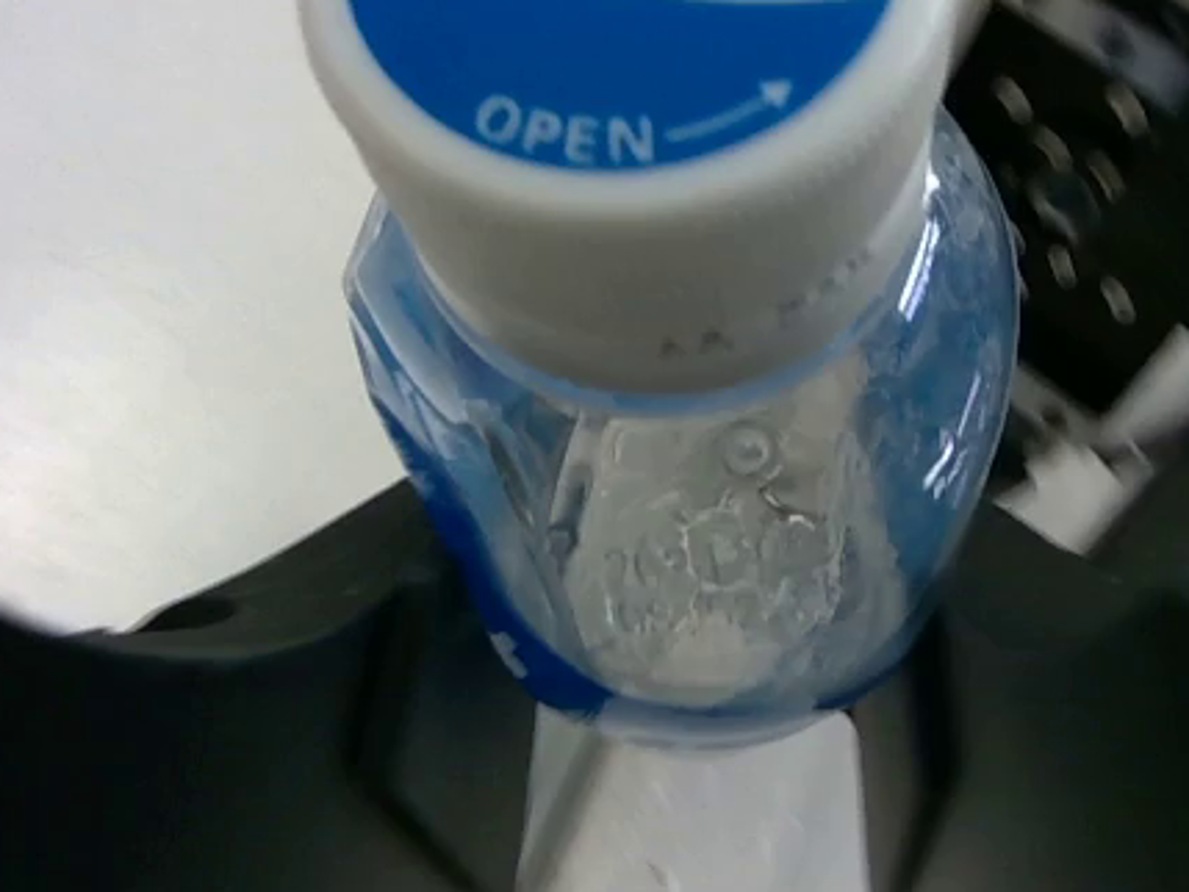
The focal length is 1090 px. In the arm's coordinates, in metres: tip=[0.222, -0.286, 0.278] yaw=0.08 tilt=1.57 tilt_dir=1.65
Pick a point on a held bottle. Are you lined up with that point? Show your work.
Held bottle: at (683, 475)
Going straight down, the gripper lands at: (94, 804)
Error right in the picture ≈ -0.034 m (measured parallel to the ground, though from here the point appears right of the landing spot)
Error up in the picture ≈ -0.041 m (measured parallel to the ground, though from here the point appears above the landing spot)
Picture right, in the arm's axes = (cos(yaw), sin(yaw)) = (cos(0.08), sin(0.08)) = (0.997, 0.080)
Picture up, in the arm's axes = (-sin(yaw), cos(yaw)) = (-0.080, 0.997)
Move = error right · picture right + error up · picture up = -0.034 · (0.997, 0.080) + (-0.041) · (-0.080, 0.997) = (-0.031, -0.044) m
Target = tip + move = (0.222, -0.286) + (-0.031, -0.044) = (0.191, -0.330) m
Length of the move = √((-0.031)² + (-0.044)²) = 0.054 m
Lined up (within 0.02 m)? 0.054 ≥ 0.02, so no
